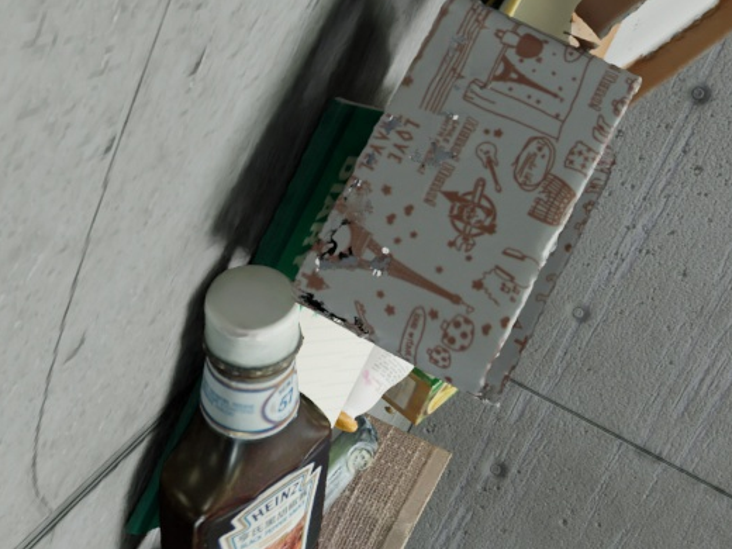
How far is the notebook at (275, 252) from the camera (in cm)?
60.1
